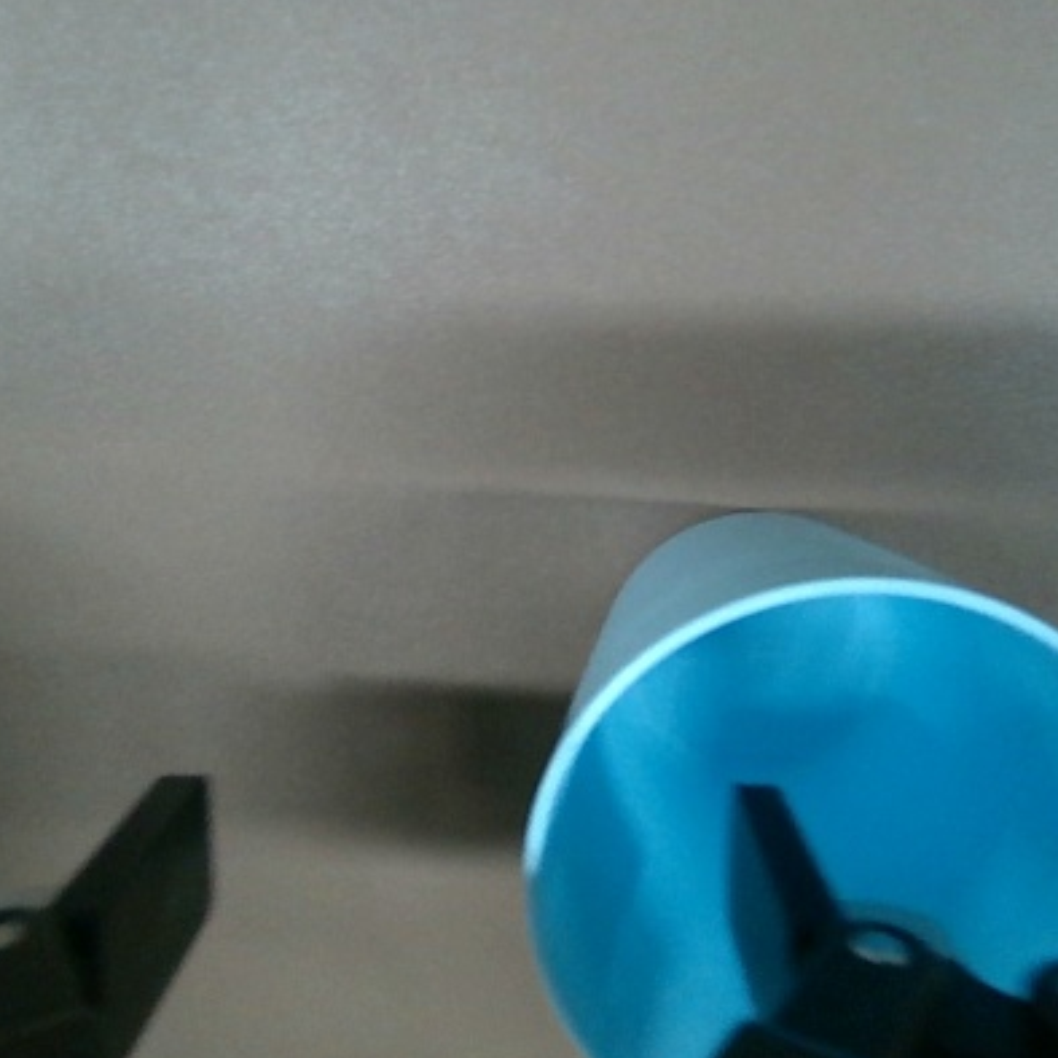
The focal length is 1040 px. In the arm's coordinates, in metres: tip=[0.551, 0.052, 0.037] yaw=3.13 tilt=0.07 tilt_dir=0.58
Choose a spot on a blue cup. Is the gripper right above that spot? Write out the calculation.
Blue cup: at (989, 796)
Spot straight below the gripper: (495, 747)
Gap right in the image: about 0.083 m
Gap up in the image: about 0.007 m (measured in the arm's xy plane; from this camera angle, the point appears below the landing spot)
Image right, in the arm's axes = (cos(yaw), sin(yaw)) = (cos(3.13), sin(3.13)) = (-1.000, 0.012)
Image up, in the arm's axes = (-sin(yaw), cos(yaw)) = (-0.012, -1.000)
Move = gap right * image right + gap up * image up = 0.083 * (-1.000, 0.012) + 0.007 * (-0.012, -1.000) = (-0.083, -0.006) m
New position = tip + move = (0.551, 0.052) + (-0.083, -0.006) = (0.468, 0.046) m
Length of the move = sqrt((-0.083)^2 + (-0.006)^2) = 0.083 m
Lined up (within 0.02 m)? 0.083 >= 0.02, so no
